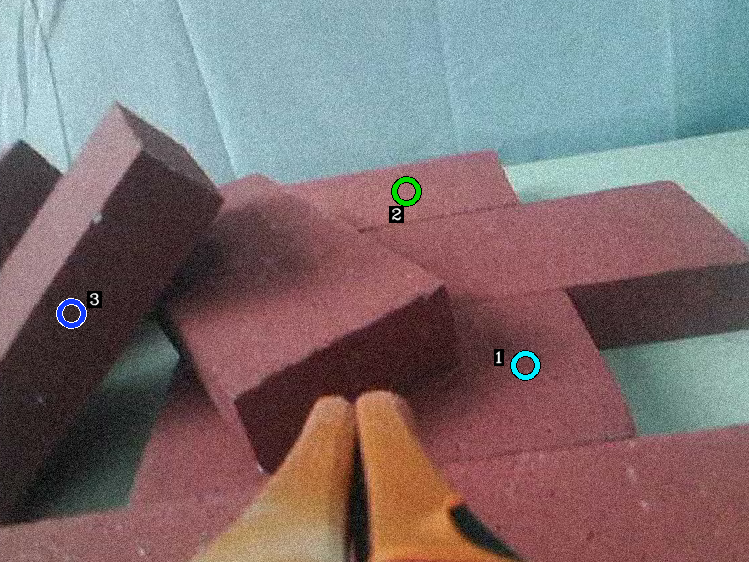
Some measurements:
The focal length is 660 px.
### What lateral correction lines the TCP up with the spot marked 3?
14.2 cm to the left

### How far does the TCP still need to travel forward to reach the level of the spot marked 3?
20.3 cm

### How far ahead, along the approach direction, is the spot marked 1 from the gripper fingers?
19.5 cm

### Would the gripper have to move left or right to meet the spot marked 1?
right

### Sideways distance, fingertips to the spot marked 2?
4.2 cm to the right

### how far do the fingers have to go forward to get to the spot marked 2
42.8 cm

